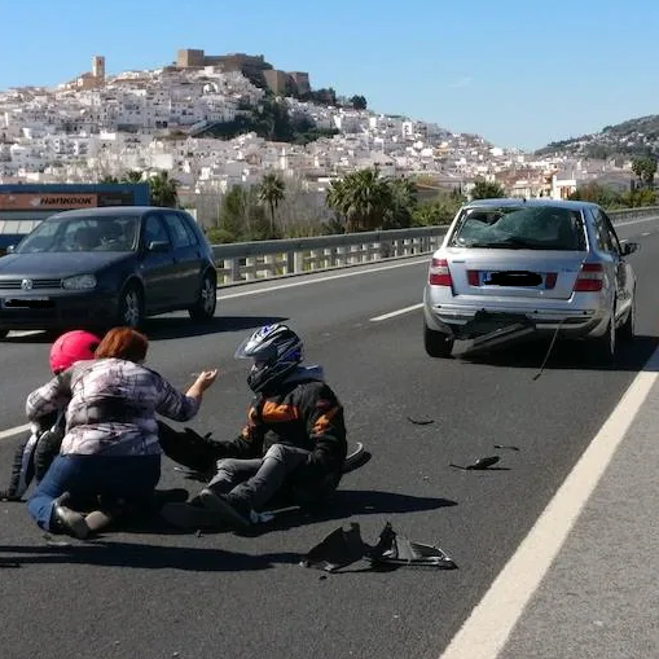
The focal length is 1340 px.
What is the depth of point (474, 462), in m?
7.90
